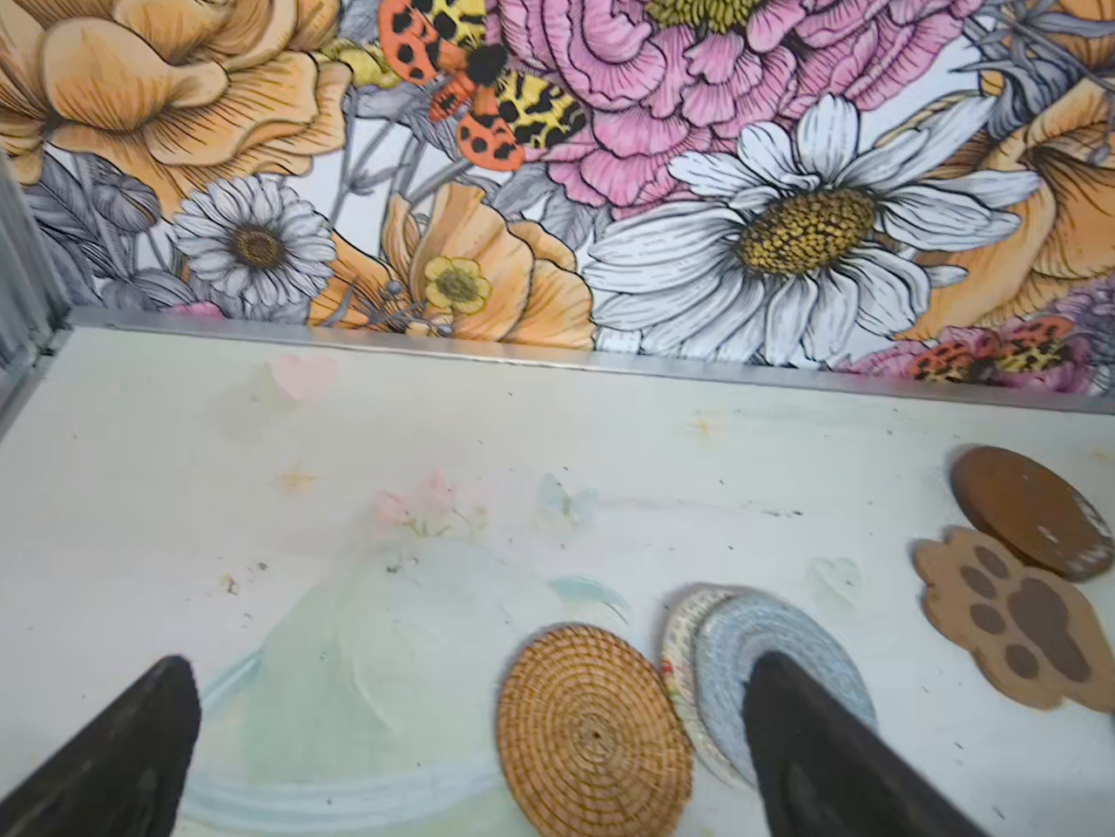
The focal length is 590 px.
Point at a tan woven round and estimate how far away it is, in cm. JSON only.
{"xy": [598, 758], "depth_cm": 31.5}
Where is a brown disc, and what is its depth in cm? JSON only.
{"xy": [1022, 504], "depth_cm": 46.4}
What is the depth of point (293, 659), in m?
0.33
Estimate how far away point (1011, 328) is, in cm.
55.6
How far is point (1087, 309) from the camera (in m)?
0.54
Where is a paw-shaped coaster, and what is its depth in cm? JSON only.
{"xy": [998, 606], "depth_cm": 40.4}
